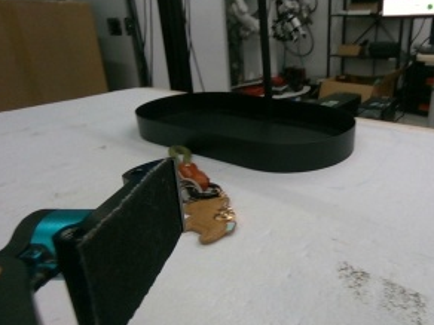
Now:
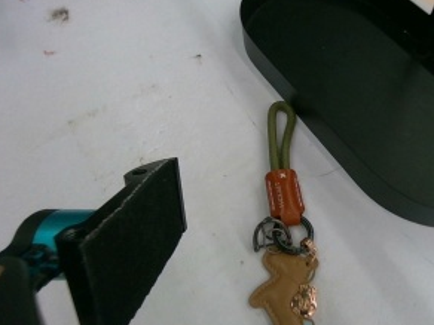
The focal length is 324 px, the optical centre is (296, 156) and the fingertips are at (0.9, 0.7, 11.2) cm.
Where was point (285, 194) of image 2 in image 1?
[192, 171]
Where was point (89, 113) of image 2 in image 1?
out of view
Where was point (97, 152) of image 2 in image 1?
[7, 200]
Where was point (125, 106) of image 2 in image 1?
[36, 176]
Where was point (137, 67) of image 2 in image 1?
[45, 159]
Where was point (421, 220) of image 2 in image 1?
[297, 166]
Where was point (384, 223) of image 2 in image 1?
[274, 177]
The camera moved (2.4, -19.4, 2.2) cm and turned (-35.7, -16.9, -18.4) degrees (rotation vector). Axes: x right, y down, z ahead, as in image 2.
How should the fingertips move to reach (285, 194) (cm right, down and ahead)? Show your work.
Same point in image 1: (192, 171)
Lens distortion: small
Corrected for the turn = (192, 171) rotated by (35.7, 16.9, 18.4) degrees = (319, -73)
Disparity in y = -73 - 194 = -267 px
Pixels from centre = -73 - 156 = -229 px
Depth = (focal length × move down - pixels from centre × move ahead) / disparity = (324 × (-19.4) - (-229) × 2.2) / (-267) = (-6285.6 - (-503.8)) / (-267) = -5781.8 / (-267) = 21.7 cm
Right of the camera = (x - centre x) × depth / focal length = (285 - 296) × 21.7 / 324 = -0.7 cm
Down from the camera = (y - centre y) × depth / focal length = (194 - 156) × 21.7 / 324 = 2.5 cm
Offset = (right, down, depth) - fingertips = (-0.7, 2.5, 21.7) - (0.9, 0.7, 11.2) = (-1.6, 1.8, 10.5) cm
If I closed now, would that point be between the fingertips? no
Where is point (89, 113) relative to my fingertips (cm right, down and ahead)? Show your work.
Same point in image 1: out of view, so can't triangulate
Depth ≈ 26.1 cm
Right of the camera = (x - centre x) × depth / focal length = (89 - 296) × 26.1 / 324 = -16.7 cm
Down from the camera = (y - centre y) × depth / focal length = (113 - 156) × 26.1 / 324 = -3.5 cm
Offset = (right, down, depth) - fingertips = (-16.7, -3.5, 26.1) - (0.9, 0.7, 11.2) = (-17.6, -4.2, 14.9) cm
If I closed now, would that point be between the fingertips? no
